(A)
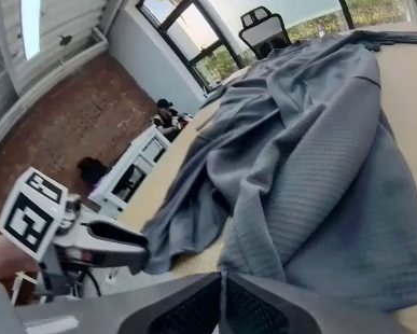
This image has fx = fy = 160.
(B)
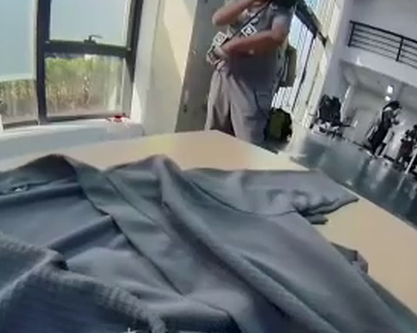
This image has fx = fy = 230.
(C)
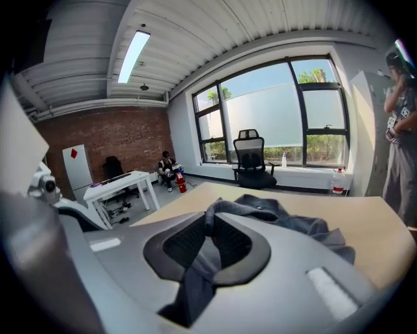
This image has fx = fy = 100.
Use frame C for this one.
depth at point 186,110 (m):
2.49
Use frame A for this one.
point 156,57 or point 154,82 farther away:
point 154,82
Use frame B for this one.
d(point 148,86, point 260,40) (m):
1.15
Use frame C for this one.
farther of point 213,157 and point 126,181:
point 213,157
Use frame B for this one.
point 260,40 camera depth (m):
1.28
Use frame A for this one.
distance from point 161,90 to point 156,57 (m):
0.67
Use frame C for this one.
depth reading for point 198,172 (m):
2.83
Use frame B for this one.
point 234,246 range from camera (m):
0.22
